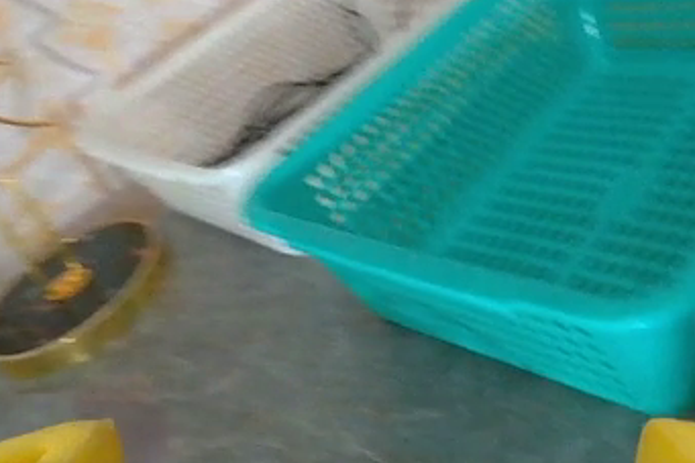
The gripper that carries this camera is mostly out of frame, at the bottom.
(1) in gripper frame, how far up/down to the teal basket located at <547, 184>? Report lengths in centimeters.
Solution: In the end effector's frame, the vertical correction needed to align with the teal basket located at <547, 184> is 16.9 cm down.
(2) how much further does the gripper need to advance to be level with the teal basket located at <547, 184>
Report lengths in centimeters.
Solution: Along where the gripper points, the separation between its tips and the teal basket located at <547, 184> is 39.0 cm.
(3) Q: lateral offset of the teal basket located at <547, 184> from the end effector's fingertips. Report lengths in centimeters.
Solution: The left/right displacement of the teal basket located at <547, 184> relative to the tool tip is 11.0 cm to the right.
